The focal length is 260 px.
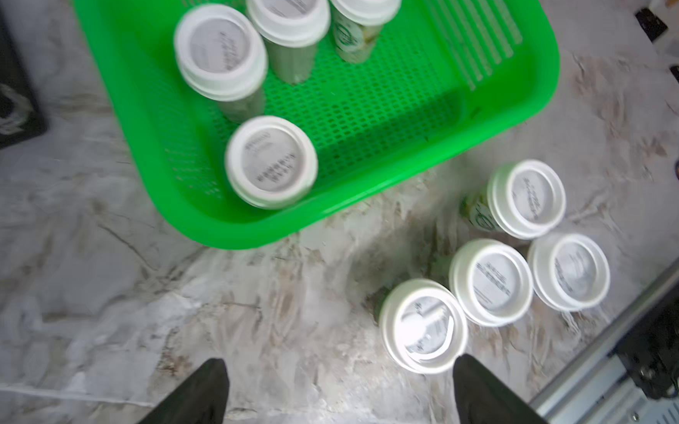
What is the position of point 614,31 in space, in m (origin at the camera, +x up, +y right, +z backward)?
(0.258, 0.420, -0.404)

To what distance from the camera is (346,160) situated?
0.968 feet

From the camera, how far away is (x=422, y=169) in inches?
8.15

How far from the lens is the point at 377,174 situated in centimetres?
20.0

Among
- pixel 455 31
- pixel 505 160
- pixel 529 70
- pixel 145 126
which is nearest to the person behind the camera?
pixel 145 126

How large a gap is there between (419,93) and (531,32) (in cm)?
11.4

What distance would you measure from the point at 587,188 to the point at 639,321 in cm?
16.5

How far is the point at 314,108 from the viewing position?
0.303 meters

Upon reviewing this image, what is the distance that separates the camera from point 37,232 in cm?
24.4

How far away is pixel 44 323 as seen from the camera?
0.232m

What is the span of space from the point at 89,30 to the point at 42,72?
0.154 metres

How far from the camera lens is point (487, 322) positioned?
0.220 meters

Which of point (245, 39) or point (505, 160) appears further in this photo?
point (505, 160)

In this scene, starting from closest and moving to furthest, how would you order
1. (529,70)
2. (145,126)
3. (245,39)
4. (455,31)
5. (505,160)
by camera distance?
(145,126)
(245,39)
(529,70)
(455,31)
(505,160)

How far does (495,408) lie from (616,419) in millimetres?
402

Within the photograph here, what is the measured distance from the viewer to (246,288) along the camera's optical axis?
0.861 ft

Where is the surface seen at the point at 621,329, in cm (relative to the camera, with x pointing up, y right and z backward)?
(-13.6, 34.8, -31.5)

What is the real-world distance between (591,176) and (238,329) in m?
0.477

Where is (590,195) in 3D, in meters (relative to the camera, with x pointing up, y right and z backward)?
(0.020, 0.333, -0.345)

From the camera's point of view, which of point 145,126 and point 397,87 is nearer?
point 145,126

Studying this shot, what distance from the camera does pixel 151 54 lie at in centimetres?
23.8

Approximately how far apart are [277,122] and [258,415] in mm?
255

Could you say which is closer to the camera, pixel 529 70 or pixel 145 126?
pixel 145 126
